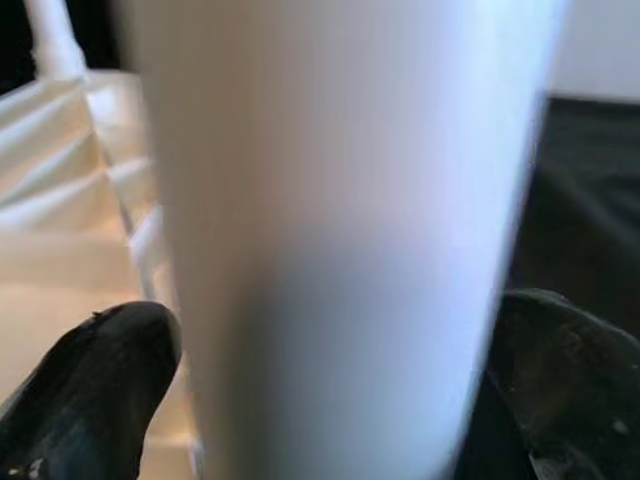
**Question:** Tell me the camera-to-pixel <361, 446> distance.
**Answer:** The camera is 62 millimeters from pixel <361, 446>.

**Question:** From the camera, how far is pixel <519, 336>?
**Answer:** 82 millimeters.

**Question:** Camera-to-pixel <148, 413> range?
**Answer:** It's about 80 millimeters away.

